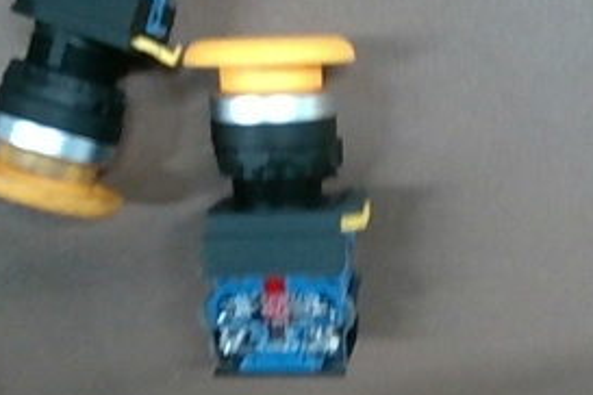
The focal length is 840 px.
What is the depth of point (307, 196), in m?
0.20
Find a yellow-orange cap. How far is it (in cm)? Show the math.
Position in the image: (257, 64)
Endpoints: (267, 38), (269, 92)
Size in the image = √((269 - 267)² + (92 - 38)²) = 54 px
Real size ≈ 1.1 cm
Distance from the camera = focal length × real size / size in the image = 840 × 1.1 / 54 = 17.1 cm
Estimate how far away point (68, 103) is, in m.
0.19
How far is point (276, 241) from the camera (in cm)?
19.2
